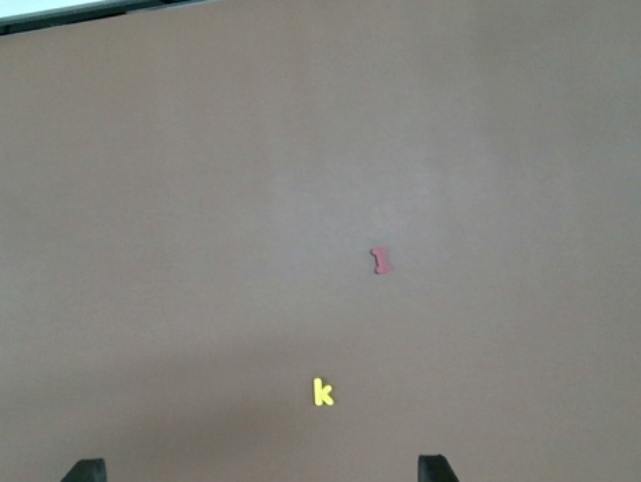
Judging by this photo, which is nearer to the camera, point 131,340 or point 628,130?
point 131,340

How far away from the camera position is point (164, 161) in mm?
645

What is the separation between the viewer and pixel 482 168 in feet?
2.176

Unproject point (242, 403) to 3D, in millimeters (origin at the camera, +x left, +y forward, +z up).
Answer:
(96, 632, -199)

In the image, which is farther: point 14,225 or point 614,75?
point 614,75

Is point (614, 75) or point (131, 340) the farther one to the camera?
point (614, 75)

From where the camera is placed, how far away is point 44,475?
61.5 centimetres

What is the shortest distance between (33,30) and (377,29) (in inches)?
16.99

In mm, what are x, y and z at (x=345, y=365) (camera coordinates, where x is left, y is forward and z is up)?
(-30, 641, -152)

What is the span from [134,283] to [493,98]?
0.496 m

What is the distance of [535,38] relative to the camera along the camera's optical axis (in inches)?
26.61

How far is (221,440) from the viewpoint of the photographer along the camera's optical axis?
2.061 feet

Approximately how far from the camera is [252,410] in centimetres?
63.2

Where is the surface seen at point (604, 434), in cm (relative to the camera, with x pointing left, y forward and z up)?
(-35.3, 65.2, -24.1)

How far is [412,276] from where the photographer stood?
25.65 inches

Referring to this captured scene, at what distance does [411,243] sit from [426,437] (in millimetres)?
239

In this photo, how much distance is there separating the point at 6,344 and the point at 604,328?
73.9 centimetres

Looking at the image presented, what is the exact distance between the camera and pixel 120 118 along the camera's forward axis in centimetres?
64.5

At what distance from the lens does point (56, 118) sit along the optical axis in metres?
0.641

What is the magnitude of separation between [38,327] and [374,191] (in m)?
0.443

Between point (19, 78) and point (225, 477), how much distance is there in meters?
0.551
